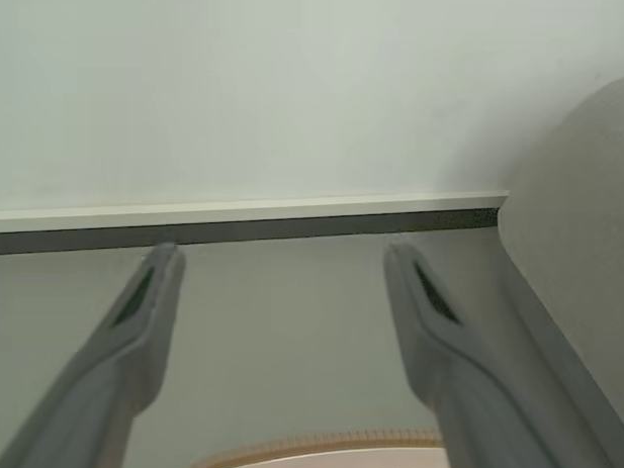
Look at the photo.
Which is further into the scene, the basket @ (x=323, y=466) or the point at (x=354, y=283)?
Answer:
point at (x=354, y=283)
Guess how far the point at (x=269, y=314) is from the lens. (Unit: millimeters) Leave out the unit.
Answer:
622
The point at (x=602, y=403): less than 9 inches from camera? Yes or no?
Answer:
No
